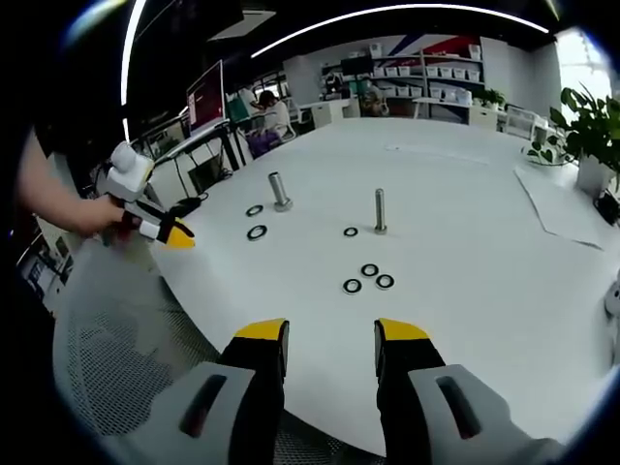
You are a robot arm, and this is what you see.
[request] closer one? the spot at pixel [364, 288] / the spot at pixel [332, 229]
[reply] the spot at pixel [364, 288]
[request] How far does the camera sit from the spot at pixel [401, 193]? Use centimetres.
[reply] 32.9cm
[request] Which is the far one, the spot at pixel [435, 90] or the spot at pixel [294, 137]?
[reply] the spot at pixel [435, 90]
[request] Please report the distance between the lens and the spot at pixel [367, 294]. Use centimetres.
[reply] 19.5cm
